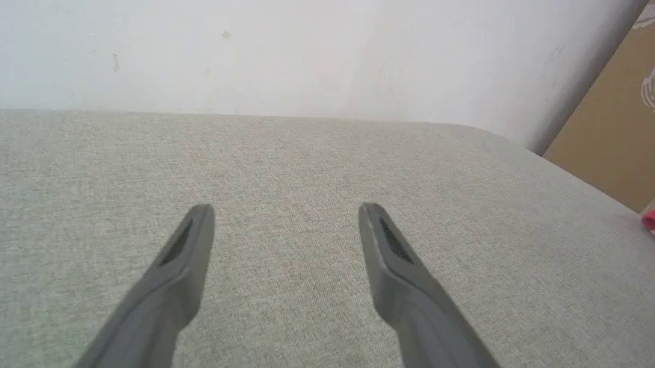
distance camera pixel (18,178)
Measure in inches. approximately 7.2 inches
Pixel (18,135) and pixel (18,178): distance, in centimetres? approximately 5.6 centimetres
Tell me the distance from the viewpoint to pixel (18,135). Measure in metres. approximately 0.218 metres
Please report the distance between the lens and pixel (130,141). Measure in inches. approximately 9.8 inches
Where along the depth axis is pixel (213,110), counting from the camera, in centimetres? approximately 49.1 centimetres
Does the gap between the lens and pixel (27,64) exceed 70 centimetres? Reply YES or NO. NO
